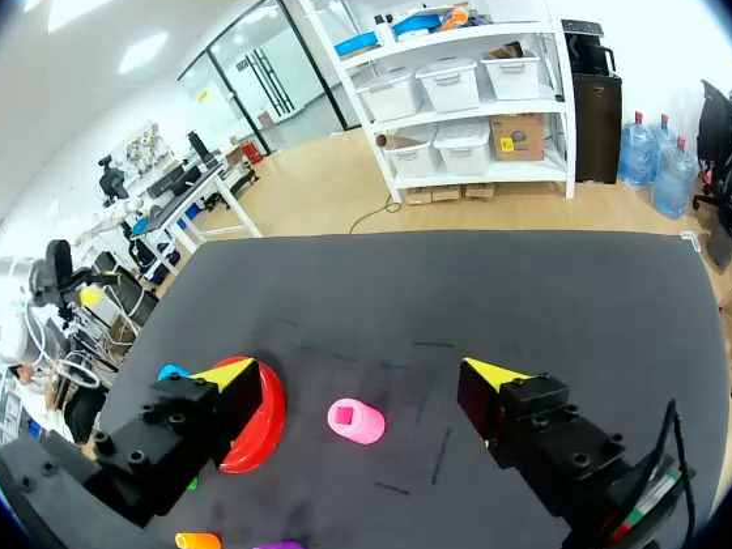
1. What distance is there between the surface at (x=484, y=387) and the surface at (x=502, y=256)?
0.3 m or so.
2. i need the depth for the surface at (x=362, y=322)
0.4 m.
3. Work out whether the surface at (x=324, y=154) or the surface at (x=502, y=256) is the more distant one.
My answer is the surface at (x=324, y=154).
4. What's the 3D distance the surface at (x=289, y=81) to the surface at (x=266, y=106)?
It's about 0.6 m.
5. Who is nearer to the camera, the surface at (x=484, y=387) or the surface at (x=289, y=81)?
The surface at (x=484, y=387) sits closer.
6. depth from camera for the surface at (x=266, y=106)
Looks like 3.4 m.
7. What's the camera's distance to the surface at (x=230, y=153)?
Estimated at 3.3 m.
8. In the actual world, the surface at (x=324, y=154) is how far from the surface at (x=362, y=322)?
Just about 3.0 m.
